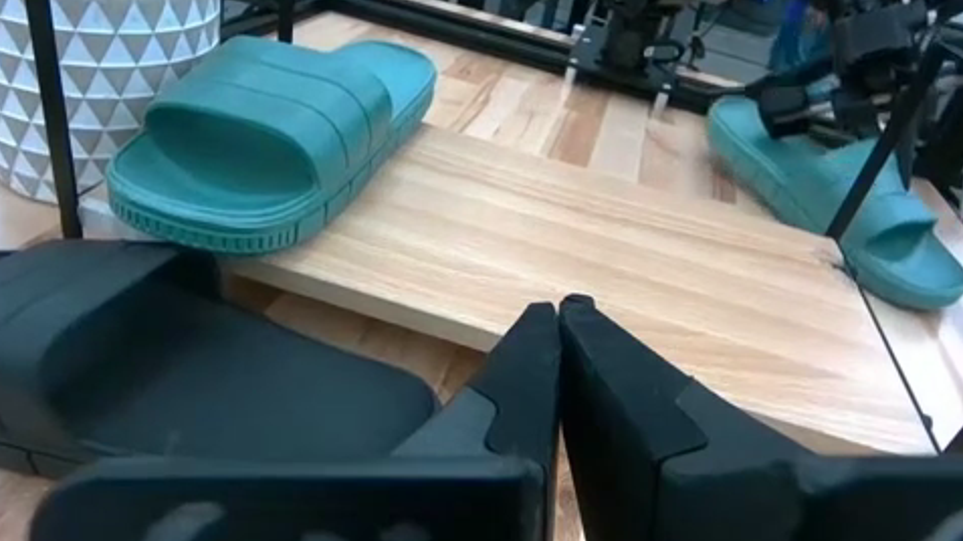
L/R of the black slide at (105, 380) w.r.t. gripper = Left
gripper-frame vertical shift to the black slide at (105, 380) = Down by 82 millimetres
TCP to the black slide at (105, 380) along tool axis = 105 millimetres
